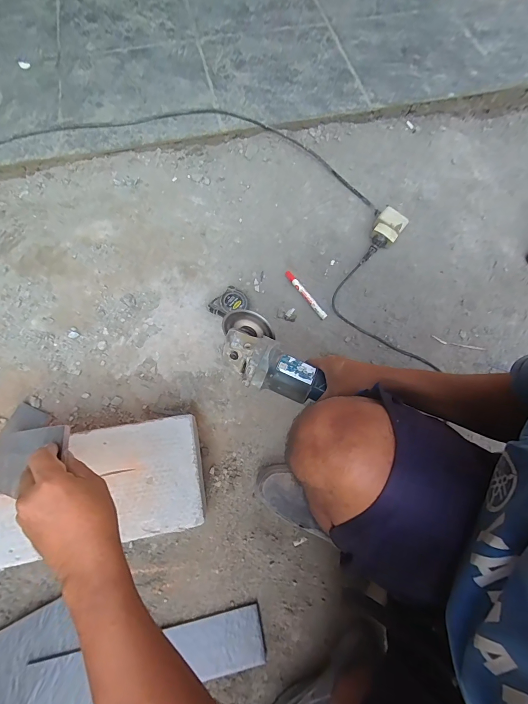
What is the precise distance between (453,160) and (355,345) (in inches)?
23.69

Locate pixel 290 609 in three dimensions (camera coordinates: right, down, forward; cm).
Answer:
(5.0, 48.7, 62.3)

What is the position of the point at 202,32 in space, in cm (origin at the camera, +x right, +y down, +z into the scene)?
(-20.1, -104.2, 107.4)

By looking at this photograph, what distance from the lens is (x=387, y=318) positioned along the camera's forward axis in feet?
2.639

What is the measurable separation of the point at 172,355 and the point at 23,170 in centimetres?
63.1

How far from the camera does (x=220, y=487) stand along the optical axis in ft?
2.229

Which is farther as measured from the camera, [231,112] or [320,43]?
[320,43]

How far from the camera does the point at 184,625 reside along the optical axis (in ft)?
1.954

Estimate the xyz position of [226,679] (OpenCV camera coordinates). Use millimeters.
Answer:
(-66, 578, 581)

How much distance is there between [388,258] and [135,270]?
24.32 inches

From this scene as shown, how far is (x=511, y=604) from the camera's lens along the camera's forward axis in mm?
233

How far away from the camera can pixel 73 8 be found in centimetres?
112.1

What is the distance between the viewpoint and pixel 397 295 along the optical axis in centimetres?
81.4

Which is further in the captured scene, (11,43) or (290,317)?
(11,43)

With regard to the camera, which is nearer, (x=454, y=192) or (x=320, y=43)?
(x=454, y=192)

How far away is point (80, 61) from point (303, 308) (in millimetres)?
1033

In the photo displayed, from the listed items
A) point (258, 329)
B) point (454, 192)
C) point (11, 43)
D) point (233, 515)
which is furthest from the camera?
point (11, 43)

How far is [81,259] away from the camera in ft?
2.518

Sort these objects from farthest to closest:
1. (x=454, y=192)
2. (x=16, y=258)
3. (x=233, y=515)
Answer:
(x=454, y=192) → (x=16, y=258) → (x=233, y=515)

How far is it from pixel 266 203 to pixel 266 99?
34.0 cm

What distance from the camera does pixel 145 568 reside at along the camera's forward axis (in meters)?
0.621

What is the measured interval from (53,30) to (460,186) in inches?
53.82

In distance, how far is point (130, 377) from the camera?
0.718 metres
